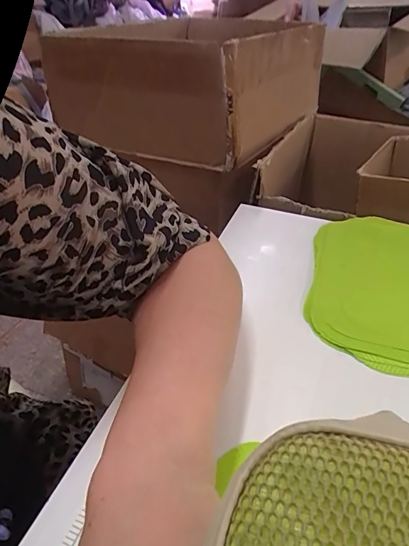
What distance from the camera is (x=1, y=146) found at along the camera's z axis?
0.753ft

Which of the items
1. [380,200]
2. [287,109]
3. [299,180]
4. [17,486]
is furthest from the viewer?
[287,109]

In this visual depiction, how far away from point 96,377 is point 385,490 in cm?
101.7

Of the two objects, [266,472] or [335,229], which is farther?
[335,229]

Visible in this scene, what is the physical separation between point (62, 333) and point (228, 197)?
0.58 metres

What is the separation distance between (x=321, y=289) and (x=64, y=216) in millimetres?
320

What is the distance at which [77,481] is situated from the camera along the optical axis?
10.13 inches

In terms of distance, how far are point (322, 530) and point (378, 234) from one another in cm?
44.3

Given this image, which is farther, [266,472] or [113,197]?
[113,197]

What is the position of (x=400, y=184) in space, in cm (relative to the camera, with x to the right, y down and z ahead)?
(29.4, -13.2, 61.1)

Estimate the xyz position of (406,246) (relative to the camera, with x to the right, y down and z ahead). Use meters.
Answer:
(0.253, -0.033, 0.510)

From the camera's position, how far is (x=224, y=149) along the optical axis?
25.27 inches

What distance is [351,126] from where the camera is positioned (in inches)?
37.55

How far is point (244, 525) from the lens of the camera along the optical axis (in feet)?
0.43

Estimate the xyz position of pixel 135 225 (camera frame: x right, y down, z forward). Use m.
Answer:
(-0.049, -0.034, 0.290)

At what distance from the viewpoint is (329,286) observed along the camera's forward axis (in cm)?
47.5

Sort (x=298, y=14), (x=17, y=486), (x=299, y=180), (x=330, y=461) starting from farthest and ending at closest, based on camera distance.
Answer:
1. (x=298, y=14)
2. (x=299, y=180)
3. (x=17, y=486)
4. (x=330, y=461)

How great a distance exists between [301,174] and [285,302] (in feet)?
1.46

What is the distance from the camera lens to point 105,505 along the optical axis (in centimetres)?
17.5

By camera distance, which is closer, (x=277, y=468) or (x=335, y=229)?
(x=277, y=468)

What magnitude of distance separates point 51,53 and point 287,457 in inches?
31.25

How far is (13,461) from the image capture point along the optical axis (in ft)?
1.28

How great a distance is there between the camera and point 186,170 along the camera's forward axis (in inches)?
27.24
